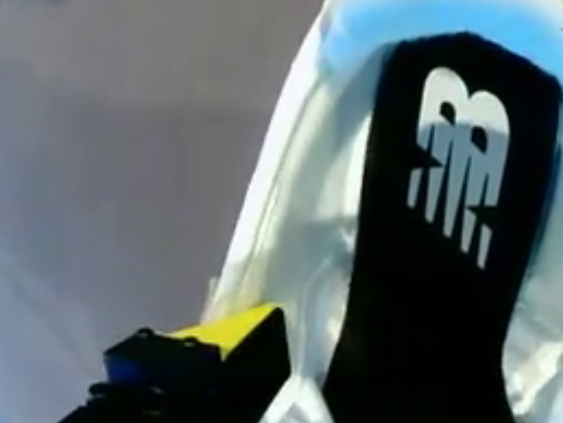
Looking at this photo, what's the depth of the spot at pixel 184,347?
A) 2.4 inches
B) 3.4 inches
B
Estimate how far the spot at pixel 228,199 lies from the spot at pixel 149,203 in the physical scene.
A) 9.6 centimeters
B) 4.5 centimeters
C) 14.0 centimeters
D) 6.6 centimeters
B
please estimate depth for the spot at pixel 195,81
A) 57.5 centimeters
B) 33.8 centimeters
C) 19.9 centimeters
C
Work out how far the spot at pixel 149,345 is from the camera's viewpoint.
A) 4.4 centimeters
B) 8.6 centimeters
B
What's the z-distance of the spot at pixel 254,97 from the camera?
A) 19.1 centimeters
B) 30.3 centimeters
A
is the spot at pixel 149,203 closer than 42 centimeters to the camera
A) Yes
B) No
A
